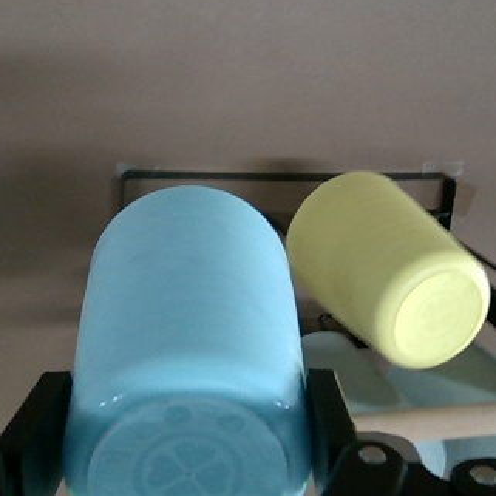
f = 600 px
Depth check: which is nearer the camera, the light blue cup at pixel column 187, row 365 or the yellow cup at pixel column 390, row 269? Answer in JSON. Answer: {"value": "light blue cup"}
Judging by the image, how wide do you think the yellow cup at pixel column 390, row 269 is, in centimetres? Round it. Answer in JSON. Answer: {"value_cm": 7}
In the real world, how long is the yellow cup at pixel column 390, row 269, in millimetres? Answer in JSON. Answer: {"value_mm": 109}
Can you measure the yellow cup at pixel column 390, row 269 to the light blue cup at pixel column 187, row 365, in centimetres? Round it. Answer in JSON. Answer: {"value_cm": 17}
